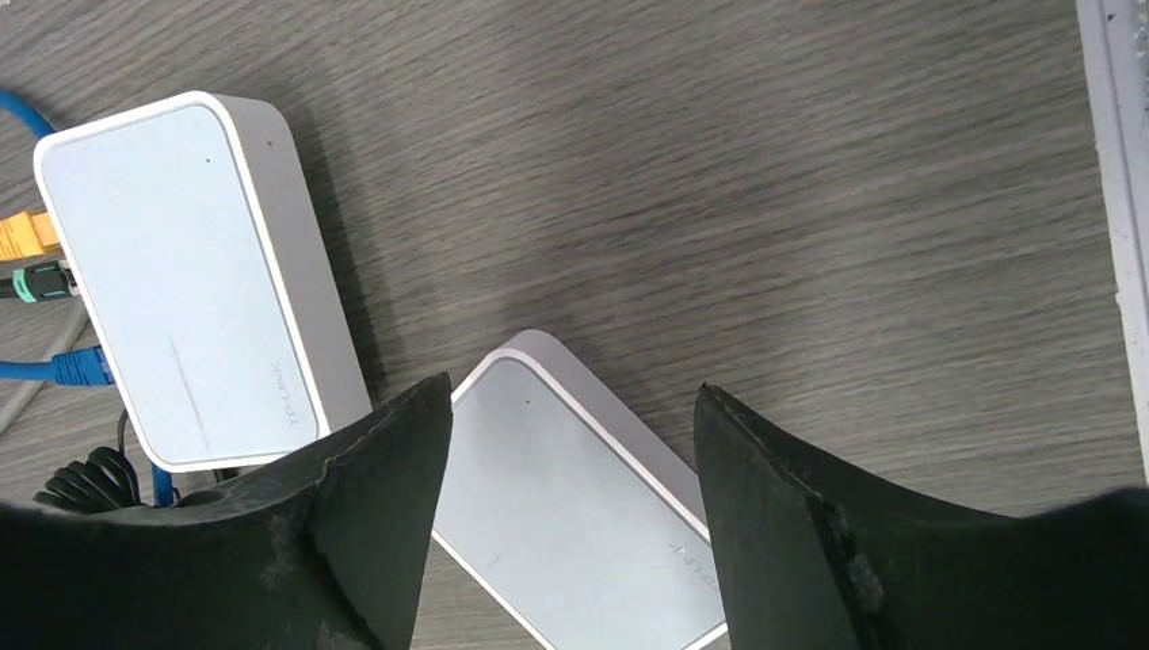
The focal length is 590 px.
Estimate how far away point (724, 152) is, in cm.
15.8
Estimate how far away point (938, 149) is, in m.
0.145
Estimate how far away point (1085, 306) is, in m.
0.144
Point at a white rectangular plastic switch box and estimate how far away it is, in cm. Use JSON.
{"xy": [174, 188], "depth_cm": 15.8}
